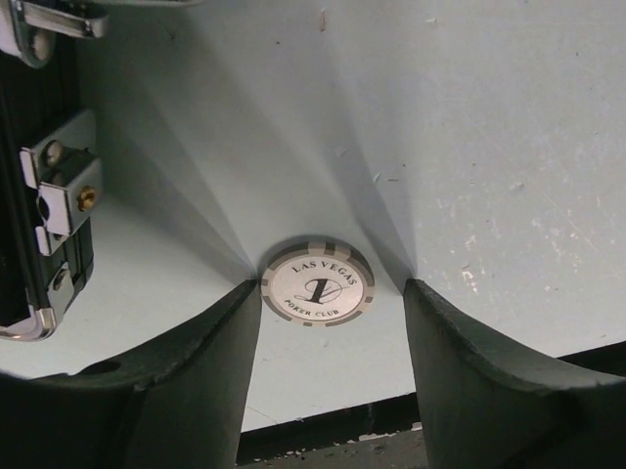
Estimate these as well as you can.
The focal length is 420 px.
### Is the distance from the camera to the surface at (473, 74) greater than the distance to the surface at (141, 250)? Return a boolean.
False

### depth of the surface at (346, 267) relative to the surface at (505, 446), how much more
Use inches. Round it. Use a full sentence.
Seen from the camera, the surface at (346, 267) lies further off than the surface at (505, 446) by about 3 in.

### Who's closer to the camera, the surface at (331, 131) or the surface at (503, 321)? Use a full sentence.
Of the surface at (331, 131) and the surface at (503, 321), the shallower in depth is the surface at (331, 131).

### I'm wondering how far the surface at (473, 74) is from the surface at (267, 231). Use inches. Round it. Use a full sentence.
The distance of the surface at (267, 231) from the surface at (473, 74) is about 3 in.

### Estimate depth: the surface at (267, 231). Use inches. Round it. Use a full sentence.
The surface at (267, 231) has a depth from the camera of 5 in.

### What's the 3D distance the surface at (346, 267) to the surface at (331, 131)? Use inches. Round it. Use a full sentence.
The 3D distance between the surface at (346, 267) and the surface at (331, 131) comes to 2 in.

